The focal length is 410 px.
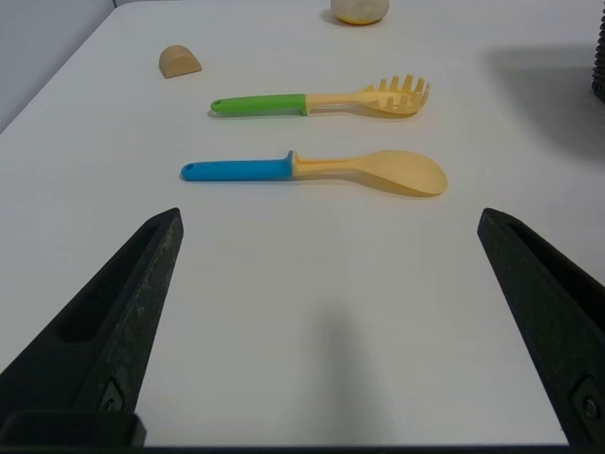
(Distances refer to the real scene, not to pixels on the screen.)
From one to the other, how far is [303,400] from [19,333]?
17.8 cm

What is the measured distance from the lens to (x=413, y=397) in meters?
0.211

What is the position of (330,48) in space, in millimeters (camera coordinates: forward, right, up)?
(498, 34, 219)

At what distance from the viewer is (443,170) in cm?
33.1

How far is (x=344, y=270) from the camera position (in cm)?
26.8

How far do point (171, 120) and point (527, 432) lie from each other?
1.222 feet

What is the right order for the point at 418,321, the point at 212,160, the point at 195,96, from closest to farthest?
the point at 418,321 < the point at 212,160 < the point at 195,96

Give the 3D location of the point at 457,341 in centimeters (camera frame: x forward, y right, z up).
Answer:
(23.2, 8.8, -6.5)

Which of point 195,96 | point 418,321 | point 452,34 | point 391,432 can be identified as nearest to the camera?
point 391,432

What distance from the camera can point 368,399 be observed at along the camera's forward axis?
8.31 inches

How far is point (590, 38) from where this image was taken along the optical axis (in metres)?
0.487

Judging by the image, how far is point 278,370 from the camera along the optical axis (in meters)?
0.223

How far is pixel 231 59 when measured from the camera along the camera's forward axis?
488mm

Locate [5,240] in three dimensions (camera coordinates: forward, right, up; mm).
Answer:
(295, -220, -10)

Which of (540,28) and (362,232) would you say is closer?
(362,232)

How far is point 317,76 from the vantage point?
0.450m

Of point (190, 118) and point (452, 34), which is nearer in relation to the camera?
point (190, 118)

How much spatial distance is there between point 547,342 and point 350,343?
13.8 centimetres

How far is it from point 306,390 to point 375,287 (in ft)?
0.255

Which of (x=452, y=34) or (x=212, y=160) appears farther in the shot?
(x=452, y=34)

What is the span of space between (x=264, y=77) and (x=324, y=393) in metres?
0.355

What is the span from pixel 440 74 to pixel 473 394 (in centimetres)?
34.8

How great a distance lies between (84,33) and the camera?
0.553 m
